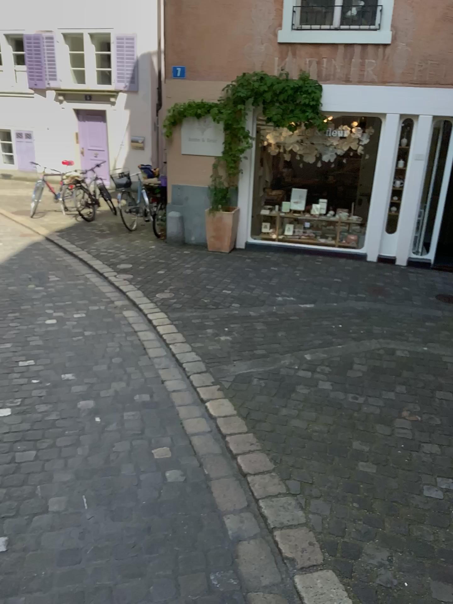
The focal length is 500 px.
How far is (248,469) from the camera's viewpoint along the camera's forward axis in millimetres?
2350

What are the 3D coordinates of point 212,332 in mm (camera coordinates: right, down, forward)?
(-127, 272, 4230)

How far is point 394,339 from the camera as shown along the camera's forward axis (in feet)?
13.6

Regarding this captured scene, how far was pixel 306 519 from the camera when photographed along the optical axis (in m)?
2.03

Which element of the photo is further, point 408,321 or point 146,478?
point 408,321

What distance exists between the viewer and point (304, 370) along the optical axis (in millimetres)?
3477

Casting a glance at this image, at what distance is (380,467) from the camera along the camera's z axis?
7.95ft

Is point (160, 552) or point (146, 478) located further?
point (146, 478)

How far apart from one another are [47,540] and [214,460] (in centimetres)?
86

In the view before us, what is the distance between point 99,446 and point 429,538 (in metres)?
1.57

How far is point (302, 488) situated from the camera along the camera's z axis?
7.29 feet

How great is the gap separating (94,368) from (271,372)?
123 cm

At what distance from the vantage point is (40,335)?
414 centimetres

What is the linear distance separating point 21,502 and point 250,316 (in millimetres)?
2885

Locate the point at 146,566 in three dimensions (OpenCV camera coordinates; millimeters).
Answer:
(-291, 952, 1806)

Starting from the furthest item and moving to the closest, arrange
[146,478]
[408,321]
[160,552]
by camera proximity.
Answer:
[408,321] > [146,478] > [160,552]

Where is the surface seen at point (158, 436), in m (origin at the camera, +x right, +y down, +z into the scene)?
(-0.37, 0.72, 2.67)

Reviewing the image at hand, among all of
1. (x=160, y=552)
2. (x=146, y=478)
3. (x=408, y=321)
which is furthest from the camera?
(x=408, y=321)

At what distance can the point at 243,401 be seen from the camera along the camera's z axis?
9.96 feet

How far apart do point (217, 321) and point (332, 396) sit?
1644 millimetres

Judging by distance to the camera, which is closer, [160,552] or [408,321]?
[160,552]

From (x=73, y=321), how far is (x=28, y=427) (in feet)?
6.17

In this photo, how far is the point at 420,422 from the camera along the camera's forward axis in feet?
9.38
